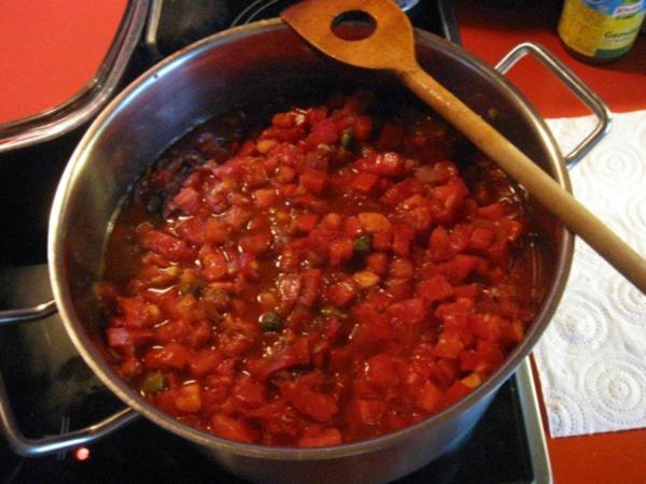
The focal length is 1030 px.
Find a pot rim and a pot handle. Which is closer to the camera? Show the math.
Pot rim: at (258, 449), depth ≈ 43.0 cm
Pot handle: at (572, 86), depth ≈ 52.5 cm
Depths: 43.0 < 52.5
Answer: pot rim
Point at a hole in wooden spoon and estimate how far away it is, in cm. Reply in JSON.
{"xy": [353, 25], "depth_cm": 57.7}
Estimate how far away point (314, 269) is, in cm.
53.8
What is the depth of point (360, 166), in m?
0.580
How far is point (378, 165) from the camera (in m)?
0.576
